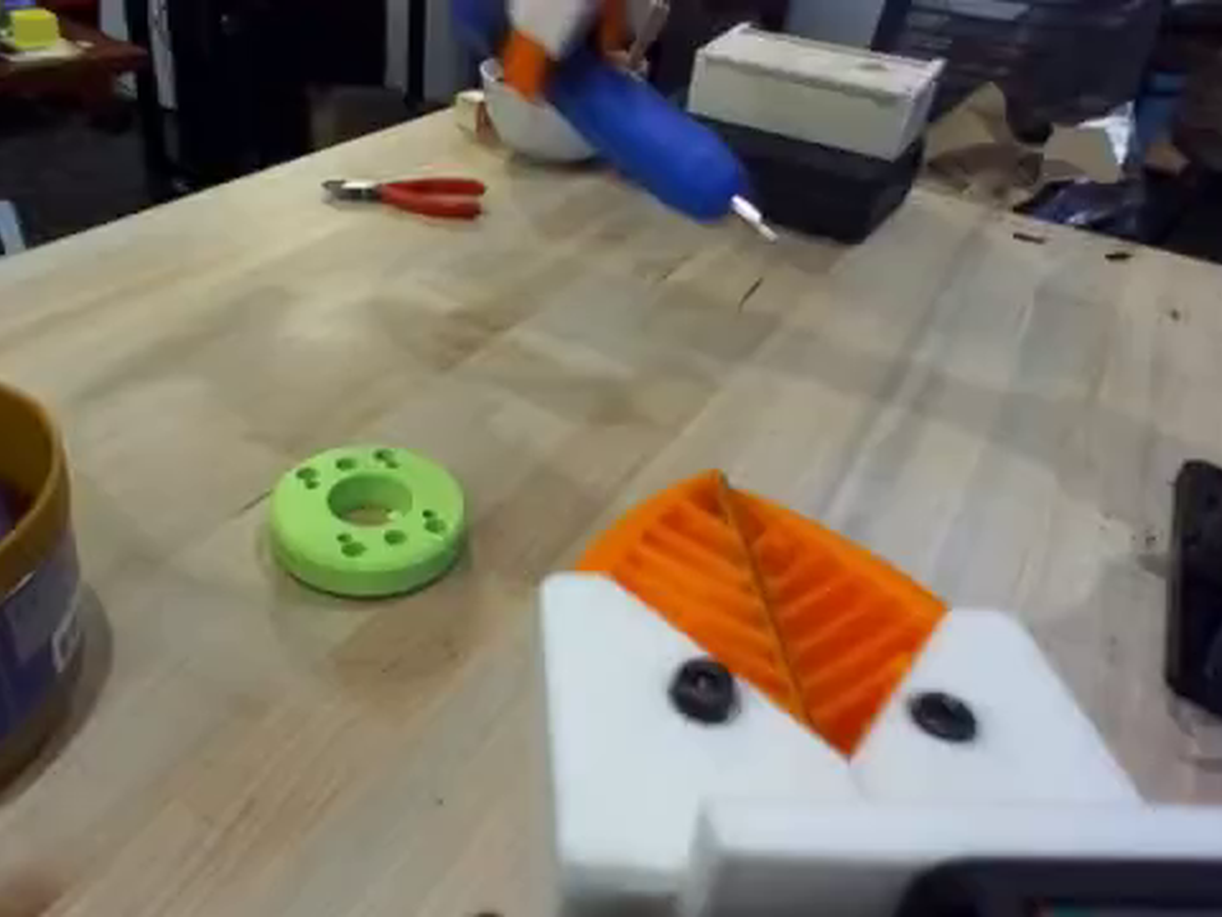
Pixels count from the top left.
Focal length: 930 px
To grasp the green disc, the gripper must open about 3.3in.
